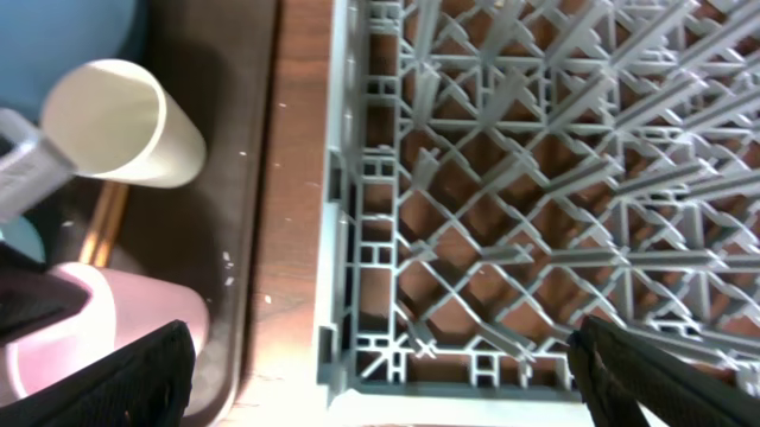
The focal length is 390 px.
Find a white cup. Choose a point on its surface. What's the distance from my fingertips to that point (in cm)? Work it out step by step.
Where the fingertips would meet: at (375, 353), depth ≈ 9.5 cm
White cup: at (116, 125), depth ≈ 27.4 cm
Forward = object depth − fingertip depth = 27.4 − 9.5 = 17.9 cm
Right of the fingertips ≈ -18.6 cm
Down from the fingertips ≈ -9.7 cm
Distance = √(forward² + right² + down²) = √(17.9² + (-18.6)² + (-9.7)²) = 27.6 cm
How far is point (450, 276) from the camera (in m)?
0.301
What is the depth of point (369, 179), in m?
0.299
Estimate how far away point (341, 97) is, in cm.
22.1
